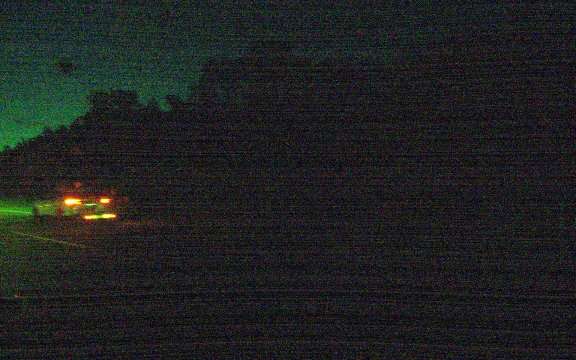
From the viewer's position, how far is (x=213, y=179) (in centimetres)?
2327

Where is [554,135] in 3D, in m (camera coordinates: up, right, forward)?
(2.62, 14.44, 16.00)

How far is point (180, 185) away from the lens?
24.3 meters

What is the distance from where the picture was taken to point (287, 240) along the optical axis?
344 inches

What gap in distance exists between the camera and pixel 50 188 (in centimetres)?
3717

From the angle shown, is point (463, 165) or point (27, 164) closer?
point (463, 165)

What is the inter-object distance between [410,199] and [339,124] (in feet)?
62.7

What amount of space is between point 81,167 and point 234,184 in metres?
36.8

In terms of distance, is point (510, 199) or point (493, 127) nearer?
point (510, 199)

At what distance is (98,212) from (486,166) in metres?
17.1

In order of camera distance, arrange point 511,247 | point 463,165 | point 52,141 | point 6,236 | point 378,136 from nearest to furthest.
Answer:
point 511,247 → point 6,236 → point 463,165 → point 378,136 → point 52,141

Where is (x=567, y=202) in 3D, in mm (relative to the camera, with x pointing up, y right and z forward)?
(-593, 9980, 10526)

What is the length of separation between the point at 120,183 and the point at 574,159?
33414mm

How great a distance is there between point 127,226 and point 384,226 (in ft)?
34.0

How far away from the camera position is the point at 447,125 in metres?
22.2

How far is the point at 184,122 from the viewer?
190ft

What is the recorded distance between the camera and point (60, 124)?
233 ft

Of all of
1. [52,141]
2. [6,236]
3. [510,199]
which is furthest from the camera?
[52,141]

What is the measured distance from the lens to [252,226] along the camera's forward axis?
1233cm

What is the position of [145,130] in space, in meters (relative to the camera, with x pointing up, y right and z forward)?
(11.34, -30.50, 62.98)

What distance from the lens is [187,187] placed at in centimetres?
2290

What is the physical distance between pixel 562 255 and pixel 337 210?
25.2ft
